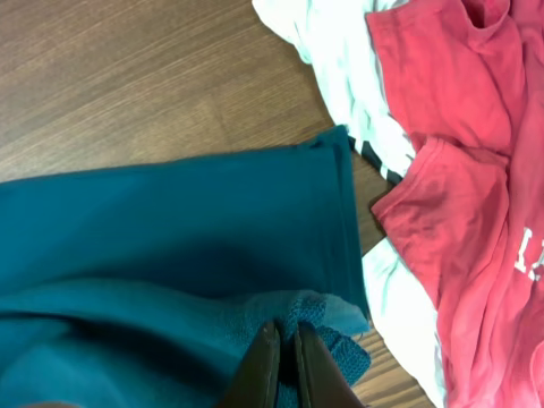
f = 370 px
At which pixel can you see the red shirt, and how far away, in centimeters?
x=478, y=170, 29.6 centimeters
How far does the spot at pixel x=501, y=120 lie from the point of view of this shot?
It's 29.7 centimeters away.
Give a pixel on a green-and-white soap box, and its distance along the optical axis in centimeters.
There isn't a green-and-white soap box in this view.
